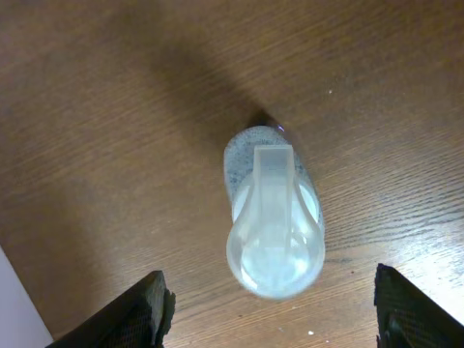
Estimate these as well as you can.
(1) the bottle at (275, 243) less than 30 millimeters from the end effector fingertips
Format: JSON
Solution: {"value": true}
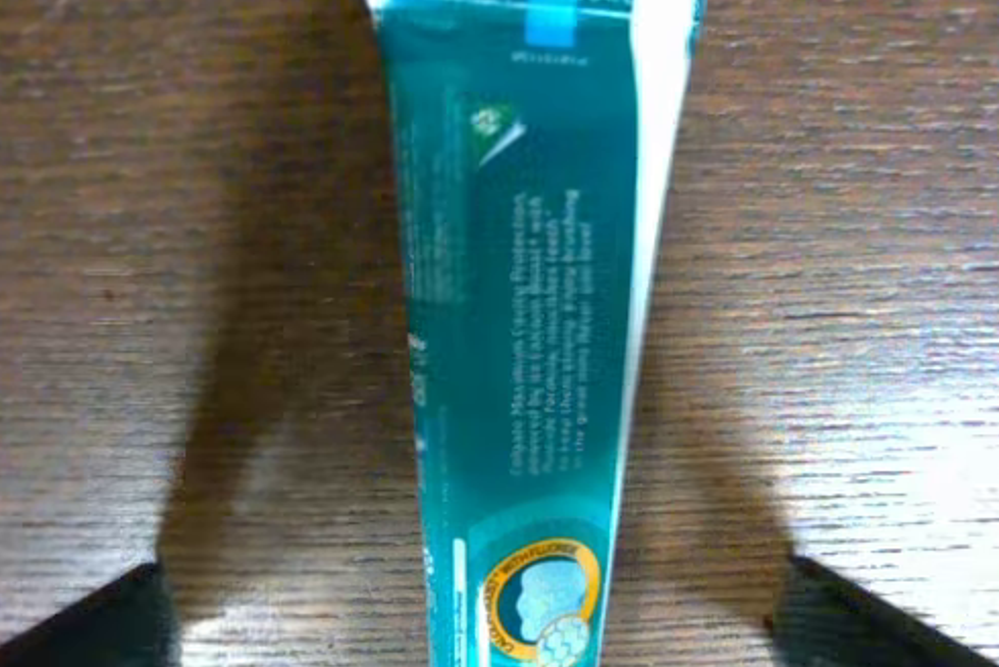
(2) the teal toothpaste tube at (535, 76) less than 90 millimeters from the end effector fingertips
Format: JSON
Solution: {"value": true}
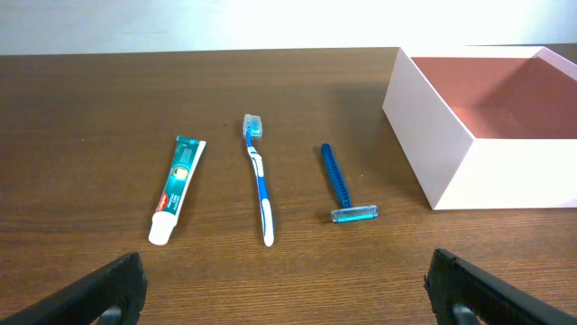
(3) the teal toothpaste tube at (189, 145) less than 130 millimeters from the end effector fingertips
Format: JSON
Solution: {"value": false}
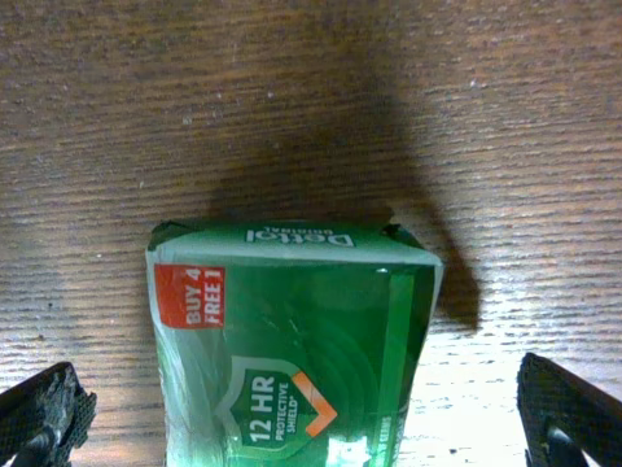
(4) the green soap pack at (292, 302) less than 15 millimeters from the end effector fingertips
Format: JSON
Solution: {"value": false}
